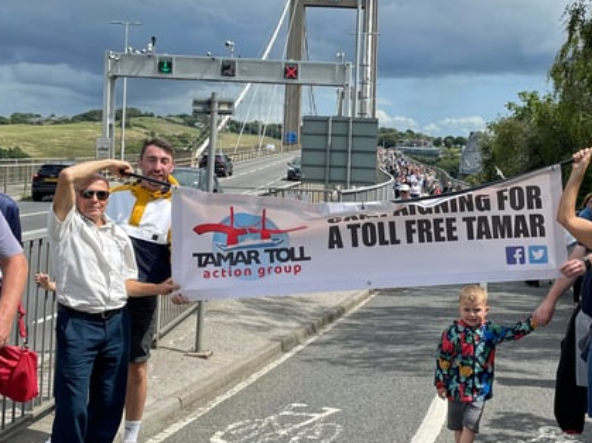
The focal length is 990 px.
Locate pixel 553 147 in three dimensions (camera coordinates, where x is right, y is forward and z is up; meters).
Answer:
(10.01, 37.93, 2.90)

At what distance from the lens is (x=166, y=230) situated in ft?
21.0

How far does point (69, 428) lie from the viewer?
5.54m

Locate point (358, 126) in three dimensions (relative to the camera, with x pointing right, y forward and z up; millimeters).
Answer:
(1495, 23730, 2285)

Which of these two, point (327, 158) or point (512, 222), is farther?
point (327, 158)

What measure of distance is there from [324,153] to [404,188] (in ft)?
11.1

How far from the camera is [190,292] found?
633cm

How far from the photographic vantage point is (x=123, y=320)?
584cm

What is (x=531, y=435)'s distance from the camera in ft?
24.6

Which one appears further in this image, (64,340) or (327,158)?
(327,158)

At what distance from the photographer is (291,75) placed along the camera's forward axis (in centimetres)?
5150

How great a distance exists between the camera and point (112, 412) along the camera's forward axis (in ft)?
19.2

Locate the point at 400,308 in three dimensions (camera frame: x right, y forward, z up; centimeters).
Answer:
(165, 1549, -137)

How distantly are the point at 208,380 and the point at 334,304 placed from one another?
6.22 meters

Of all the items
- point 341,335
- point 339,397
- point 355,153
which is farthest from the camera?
point 355,153

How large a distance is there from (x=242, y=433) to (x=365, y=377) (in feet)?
8.33

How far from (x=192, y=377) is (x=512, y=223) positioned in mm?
4058

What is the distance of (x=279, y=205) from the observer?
21.5ft

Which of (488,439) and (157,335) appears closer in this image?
(488,439)

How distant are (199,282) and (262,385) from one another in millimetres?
3337

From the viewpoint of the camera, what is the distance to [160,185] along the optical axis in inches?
248

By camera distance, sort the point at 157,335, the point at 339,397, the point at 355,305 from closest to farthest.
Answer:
the point at 339,397 → the point at 157,335 → the point at 355,305

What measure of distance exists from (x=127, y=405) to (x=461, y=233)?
2403 mm
